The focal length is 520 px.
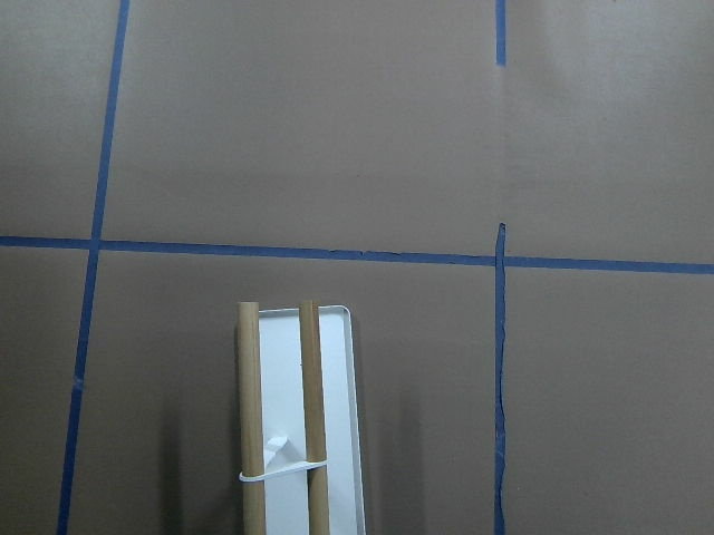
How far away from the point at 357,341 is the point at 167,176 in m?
0.254

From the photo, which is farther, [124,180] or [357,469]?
[124,180]

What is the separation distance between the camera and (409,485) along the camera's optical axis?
0.477 meters

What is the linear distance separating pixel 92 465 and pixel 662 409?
0.536 metres

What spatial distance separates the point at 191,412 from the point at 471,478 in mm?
268

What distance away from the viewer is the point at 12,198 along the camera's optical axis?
525 mm

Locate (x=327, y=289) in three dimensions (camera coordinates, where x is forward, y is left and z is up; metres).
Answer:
(0.507, 0.029, -0.018)

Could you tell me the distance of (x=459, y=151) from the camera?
52.6 cm

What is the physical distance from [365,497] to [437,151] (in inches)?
13.47

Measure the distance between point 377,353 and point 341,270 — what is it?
0.289 ft

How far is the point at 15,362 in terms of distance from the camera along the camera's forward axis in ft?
1.636

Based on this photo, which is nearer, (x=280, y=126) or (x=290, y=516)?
(x=290, y=516)

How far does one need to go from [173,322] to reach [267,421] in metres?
0.132

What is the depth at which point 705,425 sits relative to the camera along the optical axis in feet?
1.581

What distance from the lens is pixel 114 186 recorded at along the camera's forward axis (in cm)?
52.6

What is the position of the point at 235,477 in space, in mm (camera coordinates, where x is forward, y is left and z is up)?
(481, 113, -192)

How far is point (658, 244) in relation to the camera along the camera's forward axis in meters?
0.509

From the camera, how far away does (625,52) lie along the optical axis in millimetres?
540

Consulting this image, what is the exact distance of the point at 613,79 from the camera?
0.535m

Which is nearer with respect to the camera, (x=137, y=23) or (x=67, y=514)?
(x=67, y=514)

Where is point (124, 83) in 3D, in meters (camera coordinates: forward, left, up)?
(0.543, 0.244, 0.197)
